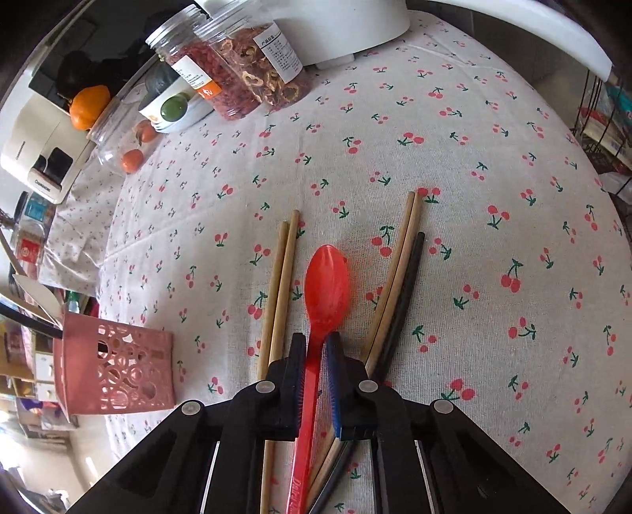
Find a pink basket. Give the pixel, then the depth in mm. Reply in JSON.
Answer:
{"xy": [119, 372], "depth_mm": 119}

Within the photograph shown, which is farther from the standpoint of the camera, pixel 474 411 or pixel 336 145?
pixel 336 145

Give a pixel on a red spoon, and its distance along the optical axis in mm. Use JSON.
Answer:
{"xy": [326, 285], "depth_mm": 123}

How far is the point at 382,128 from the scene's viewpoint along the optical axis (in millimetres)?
145

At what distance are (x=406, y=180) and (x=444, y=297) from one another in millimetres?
72

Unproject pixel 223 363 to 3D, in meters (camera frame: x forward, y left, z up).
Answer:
(0.149, 0.064, -0.057)

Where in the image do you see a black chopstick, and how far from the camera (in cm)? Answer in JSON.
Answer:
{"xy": [407, 277], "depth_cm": 11.9}

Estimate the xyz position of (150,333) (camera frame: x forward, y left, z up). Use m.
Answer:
(0.155, 0.131, -0.043)

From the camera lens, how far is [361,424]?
6.5 centimetres

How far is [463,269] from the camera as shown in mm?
109

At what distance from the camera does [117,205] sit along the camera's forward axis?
0.297m

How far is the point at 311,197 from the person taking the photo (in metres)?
0.153

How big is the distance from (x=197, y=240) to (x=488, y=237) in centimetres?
20.9

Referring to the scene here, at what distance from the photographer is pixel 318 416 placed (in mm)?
117

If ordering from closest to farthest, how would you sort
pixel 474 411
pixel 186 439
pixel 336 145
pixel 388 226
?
pixel 186 439, pixel 474 411, pixel 388 226, pixel 336 145

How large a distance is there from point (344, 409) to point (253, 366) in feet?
0.281

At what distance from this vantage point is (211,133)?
0.738 feet

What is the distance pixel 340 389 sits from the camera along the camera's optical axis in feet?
0.260

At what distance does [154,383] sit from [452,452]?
0.196 m

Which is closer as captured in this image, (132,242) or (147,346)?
(147,346)
